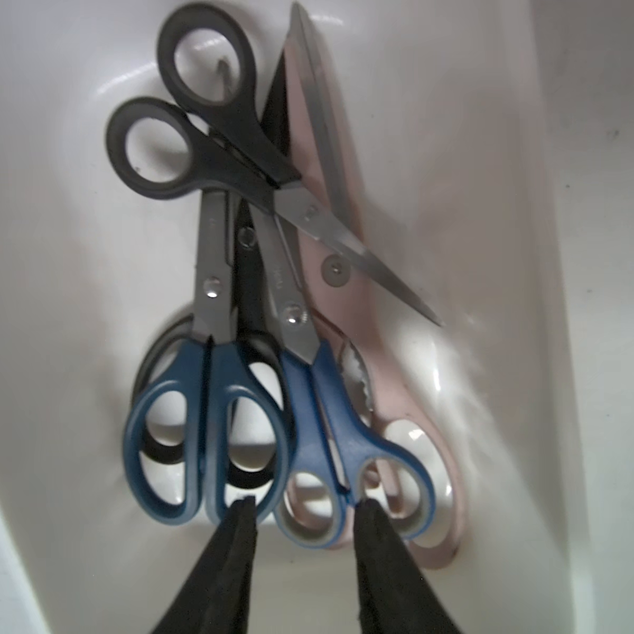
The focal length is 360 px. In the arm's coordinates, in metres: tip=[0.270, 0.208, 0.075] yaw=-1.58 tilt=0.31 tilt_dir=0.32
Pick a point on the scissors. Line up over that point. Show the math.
Scissors: at (216, 170)
Going straight down, the gripper lands at: (310, 439)
Gap right in the picture ~ -0.034 m
Gap up in the picture ~ 0.092 m
Picture right, in the arm's axes = (cos(yaw), sin(yaw)) = (cos(-1.58), sin(-1.58)) = (-0.009, -1.000)
Picture up, in the arm's axes = (-sin(yaw), cos(yaw)) = (1.000, -0.009)
Move = gap right * picture right + gap up * picture up = -0.034 * (-0.009, -1.000) + 0.092 * (1.000, -0.009) = (0.092, 0.033) m
Target = tip + move = (0.270, 0.208) + (0.092, 0.033) = (0.362, 0.241) m
Length of the move = sqrt(0.092**2 + 0.033**2) = 0.098 m
Lined up already (within 0.02 m)? 0.098 >= 0.02, so no
